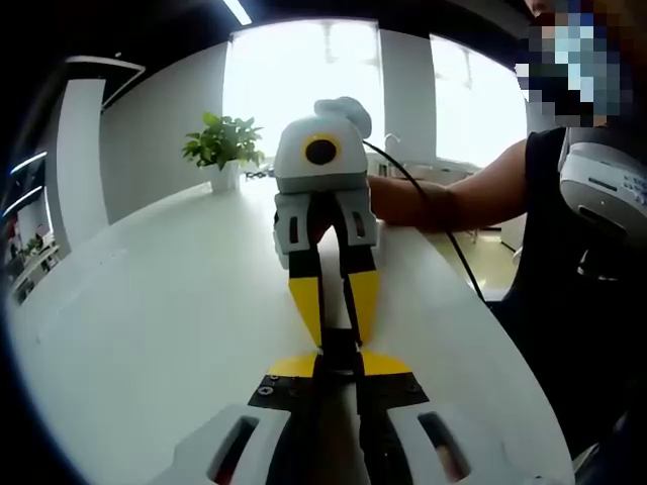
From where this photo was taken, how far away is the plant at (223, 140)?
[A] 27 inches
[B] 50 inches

A

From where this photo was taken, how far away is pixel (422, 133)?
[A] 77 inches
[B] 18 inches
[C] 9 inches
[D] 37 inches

A

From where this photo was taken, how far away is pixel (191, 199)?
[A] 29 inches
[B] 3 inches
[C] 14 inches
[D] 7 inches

A

